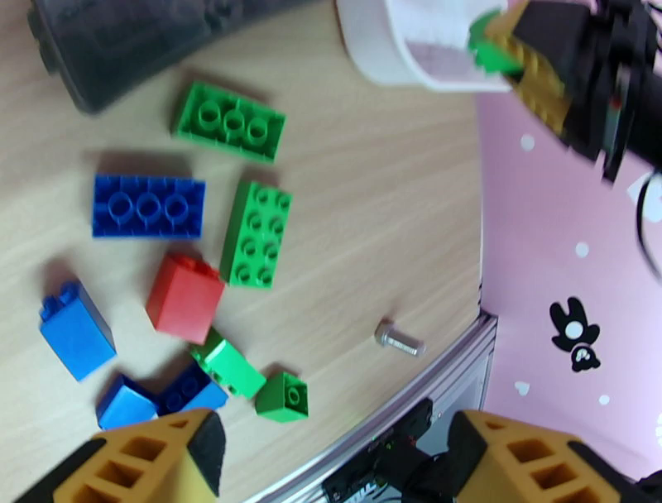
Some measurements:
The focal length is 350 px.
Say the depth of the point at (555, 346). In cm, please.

roughly 48.3cm

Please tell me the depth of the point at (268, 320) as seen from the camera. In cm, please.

roughly 25.1cm

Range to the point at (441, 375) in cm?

roughly 46.0cm

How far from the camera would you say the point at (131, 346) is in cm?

roughly 18.5cm

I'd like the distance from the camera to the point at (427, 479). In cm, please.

roughly 33.9cm

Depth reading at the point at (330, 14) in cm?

roughly 22.0cm

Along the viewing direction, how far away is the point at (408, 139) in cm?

roughly 30.7cm

